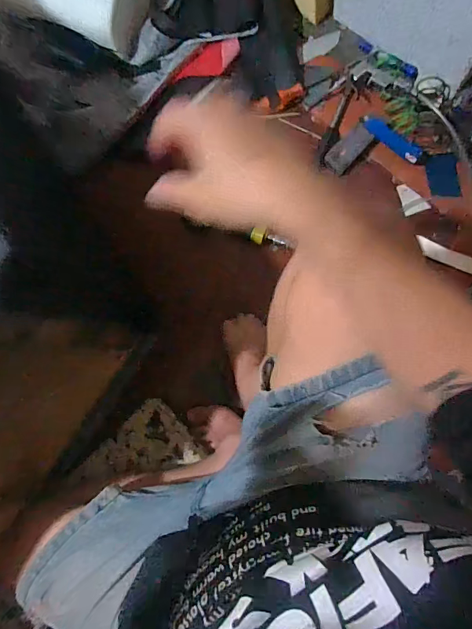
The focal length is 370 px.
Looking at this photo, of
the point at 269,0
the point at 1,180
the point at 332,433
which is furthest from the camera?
the point at 1,180

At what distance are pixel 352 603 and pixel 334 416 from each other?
0.545ft

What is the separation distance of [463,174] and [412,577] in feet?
2.427

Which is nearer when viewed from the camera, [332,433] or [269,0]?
[332,433]

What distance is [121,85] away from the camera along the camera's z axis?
0.815 metres

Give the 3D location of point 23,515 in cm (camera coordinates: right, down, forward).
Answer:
(-35.3, 34.5, 67.8)

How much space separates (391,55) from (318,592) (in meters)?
0.872

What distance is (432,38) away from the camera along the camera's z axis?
0.653 m

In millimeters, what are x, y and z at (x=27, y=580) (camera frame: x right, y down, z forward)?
(-265, 349, 517)

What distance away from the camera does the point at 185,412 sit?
731 millimetres

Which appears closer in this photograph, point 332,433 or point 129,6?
point 332,433

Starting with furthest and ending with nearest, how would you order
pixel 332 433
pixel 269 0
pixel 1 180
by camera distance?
pixel 1 180
pixel 269 0
pixel 332 433

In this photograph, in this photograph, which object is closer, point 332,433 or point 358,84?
point 332,433

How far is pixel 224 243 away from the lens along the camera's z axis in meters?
0.719

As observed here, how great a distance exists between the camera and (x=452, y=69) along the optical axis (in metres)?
0.658

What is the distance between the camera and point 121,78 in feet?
2.656

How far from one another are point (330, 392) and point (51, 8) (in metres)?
0.882

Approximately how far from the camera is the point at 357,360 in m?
0.344

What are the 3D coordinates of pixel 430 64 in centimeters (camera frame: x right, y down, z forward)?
(38.3, -48.4, 68.9)

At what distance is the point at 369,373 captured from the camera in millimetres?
342

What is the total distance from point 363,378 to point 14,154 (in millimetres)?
851

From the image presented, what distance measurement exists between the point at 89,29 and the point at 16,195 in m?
0.358

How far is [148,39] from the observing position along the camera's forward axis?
77.4 centimetres
